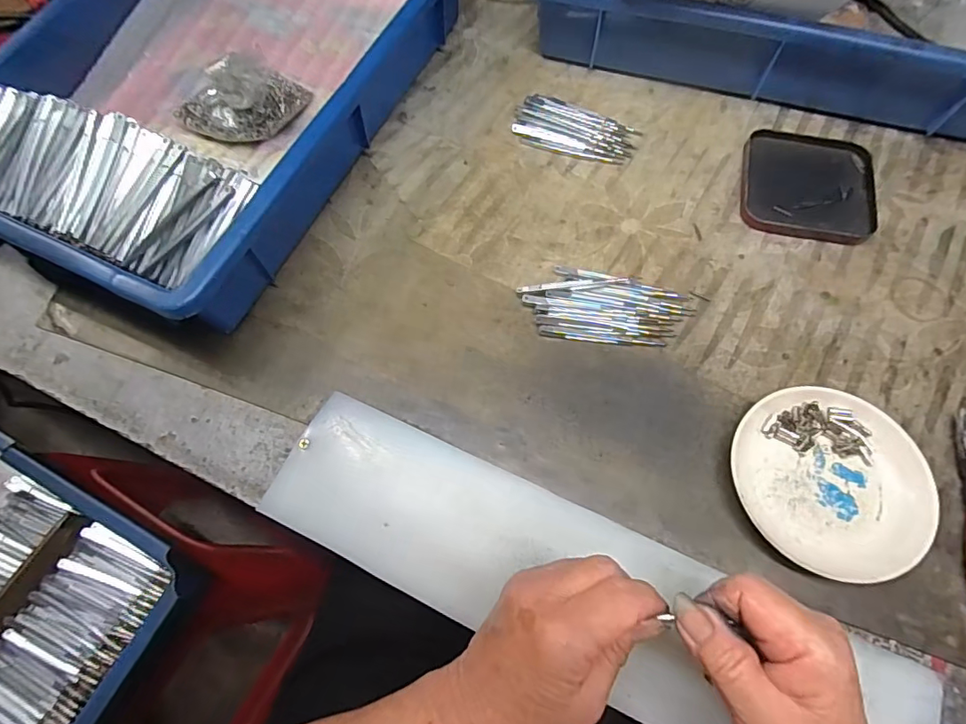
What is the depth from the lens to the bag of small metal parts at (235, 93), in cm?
42.7
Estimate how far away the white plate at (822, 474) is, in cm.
33.0
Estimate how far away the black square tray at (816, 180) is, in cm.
42.8
